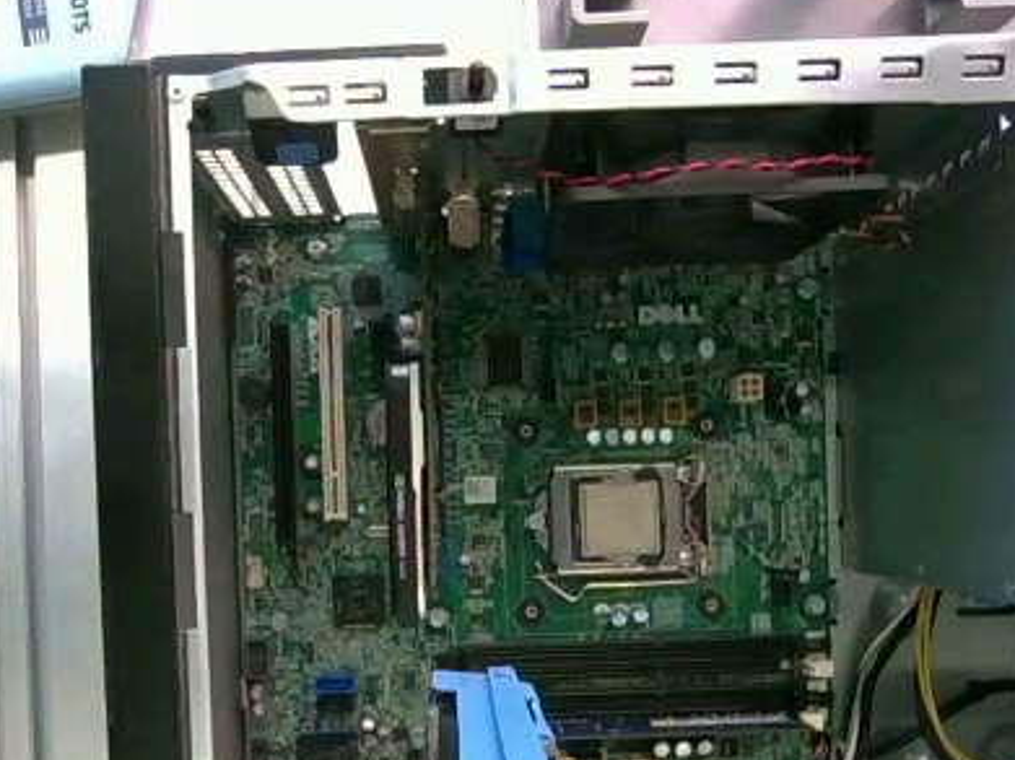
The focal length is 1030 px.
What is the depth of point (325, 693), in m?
0.418
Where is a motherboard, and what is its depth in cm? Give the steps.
Location: (554, 475)
Edges: (243, 513), (827, 508)
Size in the image = √((827 - 243)² + (513 - 508)²) = 584 px
True size ≈ 24.2 cm
Depth = focal length · true size / size in the image = 1030 · 24.2 / 584 = 42.7 cm
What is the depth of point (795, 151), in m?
0.286
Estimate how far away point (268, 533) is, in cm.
42.6
